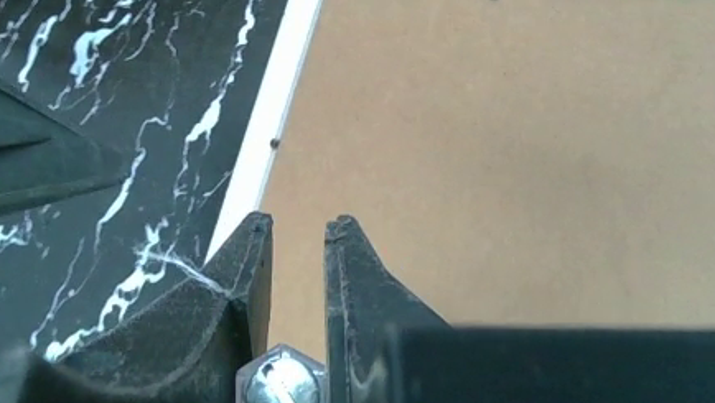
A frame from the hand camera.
Operator: Estimate the true distance between pixel (x=264, y=163) and pixel (x=124, y=262). Tell me briefly.
Robot: roughly 11.5 centimeters
Operator: Which is further off, pixel (x=694, y=204) or pixel (x=435, y=142)? Tell me briefly.
Robot: Probably pixel (x=435, y=142).
Operator: please estimate depth for pixel (x=389, y=119)
Tell me briefly.
Robot: Approximately 31.8 centimeters.
